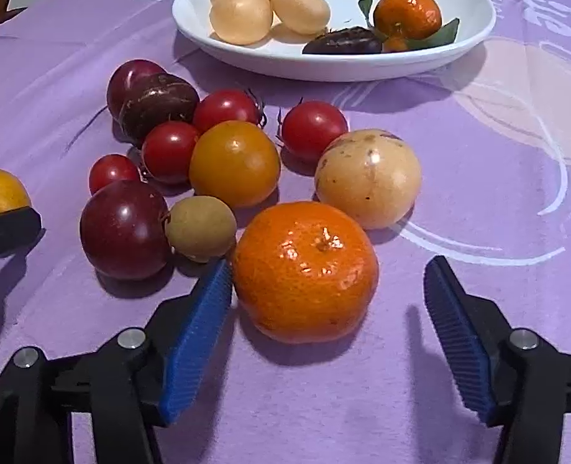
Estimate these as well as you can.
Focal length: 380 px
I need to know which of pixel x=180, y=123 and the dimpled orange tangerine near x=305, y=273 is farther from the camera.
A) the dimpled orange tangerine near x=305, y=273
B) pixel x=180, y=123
B)
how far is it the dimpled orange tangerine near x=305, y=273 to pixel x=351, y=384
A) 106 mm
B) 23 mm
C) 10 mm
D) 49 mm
D)
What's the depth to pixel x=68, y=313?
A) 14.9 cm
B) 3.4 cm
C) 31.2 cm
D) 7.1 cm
A)
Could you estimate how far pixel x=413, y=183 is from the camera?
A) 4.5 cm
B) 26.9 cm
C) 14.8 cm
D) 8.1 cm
C)
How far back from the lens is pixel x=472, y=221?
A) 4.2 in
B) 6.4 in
B)
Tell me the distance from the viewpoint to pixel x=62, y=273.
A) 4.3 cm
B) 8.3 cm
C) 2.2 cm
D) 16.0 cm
D)
